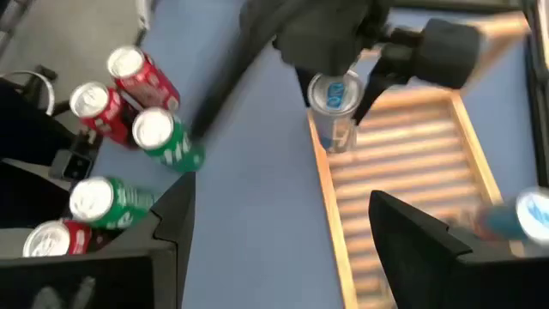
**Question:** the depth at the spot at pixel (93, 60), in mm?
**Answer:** It's 1555mm away.

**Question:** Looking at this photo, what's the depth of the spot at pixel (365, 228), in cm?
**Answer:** 41.2cm from the camera.

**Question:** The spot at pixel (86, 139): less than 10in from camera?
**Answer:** no

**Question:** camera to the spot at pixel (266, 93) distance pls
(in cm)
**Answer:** Depth: 50.5cm.

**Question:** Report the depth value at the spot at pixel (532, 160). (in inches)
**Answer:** 17.1in or so.

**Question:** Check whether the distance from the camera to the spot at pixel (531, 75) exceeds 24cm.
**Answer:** yes

